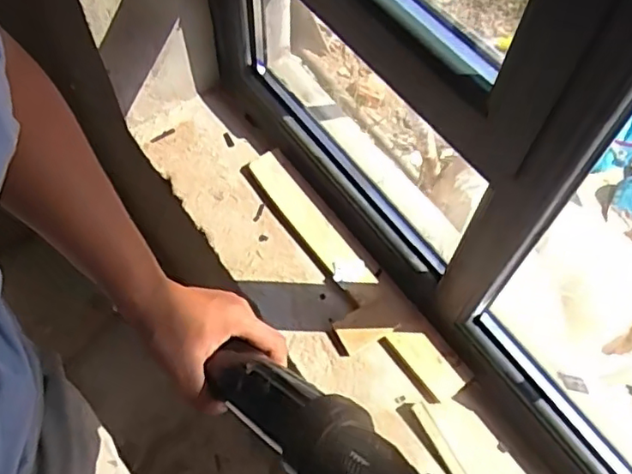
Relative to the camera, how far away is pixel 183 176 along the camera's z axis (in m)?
1.114

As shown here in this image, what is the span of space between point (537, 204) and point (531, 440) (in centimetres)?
42.5

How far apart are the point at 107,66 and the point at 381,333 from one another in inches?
25.81

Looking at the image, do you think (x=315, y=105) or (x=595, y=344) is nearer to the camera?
(x=315, y=105)

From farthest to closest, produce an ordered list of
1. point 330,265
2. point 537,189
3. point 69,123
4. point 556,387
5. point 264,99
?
point 264,99, point 330,265, point 556,387, point 537,189, point 69,123

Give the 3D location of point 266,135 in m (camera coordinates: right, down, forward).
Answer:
(-0.096, -0.196, 1.153)

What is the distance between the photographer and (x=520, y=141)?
60.6 cm

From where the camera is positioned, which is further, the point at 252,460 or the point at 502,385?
the point at 252,460

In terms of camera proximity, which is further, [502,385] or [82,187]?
[502,385]

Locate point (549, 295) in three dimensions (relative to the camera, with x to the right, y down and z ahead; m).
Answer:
(0.539, 0.134, 1.400)

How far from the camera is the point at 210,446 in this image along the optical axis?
1575mm

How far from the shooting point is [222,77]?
3.941 ft

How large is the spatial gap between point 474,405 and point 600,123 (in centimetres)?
53.7

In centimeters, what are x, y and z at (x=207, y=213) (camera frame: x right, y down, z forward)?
(-19.6, -4.2, 108.3)

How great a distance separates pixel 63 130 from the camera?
469 millimetres

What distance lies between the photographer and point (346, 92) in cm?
237.7

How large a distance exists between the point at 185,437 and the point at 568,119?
133.2 centimetres

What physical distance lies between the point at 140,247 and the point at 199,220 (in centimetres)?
58.8

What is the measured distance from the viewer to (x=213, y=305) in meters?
0.507

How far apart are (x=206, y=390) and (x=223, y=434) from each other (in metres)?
1.164

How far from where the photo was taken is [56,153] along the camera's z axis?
470 millimetres

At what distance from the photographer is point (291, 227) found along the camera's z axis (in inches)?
41.97

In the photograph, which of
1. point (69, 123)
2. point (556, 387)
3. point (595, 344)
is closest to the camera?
point (69, 123)
